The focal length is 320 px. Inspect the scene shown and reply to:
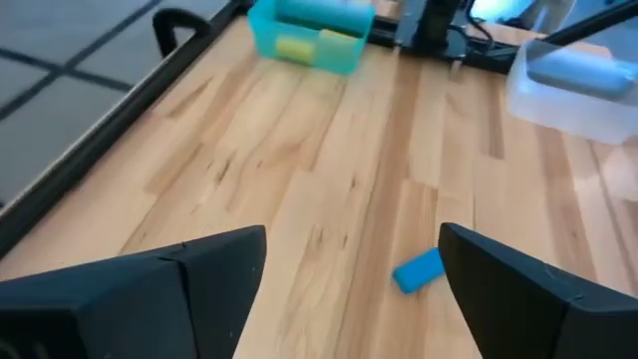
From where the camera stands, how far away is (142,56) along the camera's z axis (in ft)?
6.161

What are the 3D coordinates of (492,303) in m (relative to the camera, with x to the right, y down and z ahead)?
(0.041, 0.029, 0.077)

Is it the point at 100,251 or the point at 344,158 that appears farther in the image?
the point at 344,158

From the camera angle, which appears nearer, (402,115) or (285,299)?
(285,299)

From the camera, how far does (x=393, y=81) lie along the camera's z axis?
0.525 metres

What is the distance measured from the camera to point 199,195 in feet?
1.201

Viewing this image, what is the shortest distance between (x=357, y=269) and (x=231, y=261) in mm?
266

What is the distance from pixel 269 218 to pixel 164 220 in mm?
111

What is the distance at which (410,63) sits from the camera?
0.561 metres

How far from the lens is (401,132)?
45.5cm

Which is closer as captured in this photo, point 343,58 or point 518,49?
point 343,58

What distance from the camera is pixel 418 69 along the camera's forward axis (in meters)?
0.552

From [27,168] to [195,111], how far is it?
1399 millimetres

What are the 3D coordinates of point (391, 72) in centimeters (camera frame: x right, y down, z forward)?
(11.6, -18.5, 54.0)

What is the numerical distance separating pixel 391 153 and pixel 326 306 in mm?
219

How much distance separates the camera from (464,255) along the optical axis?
0.293 feet

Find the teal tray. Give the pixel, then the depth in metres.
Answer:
(310,35), 0.495 metres

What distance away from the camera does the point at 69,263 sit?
1.012ft
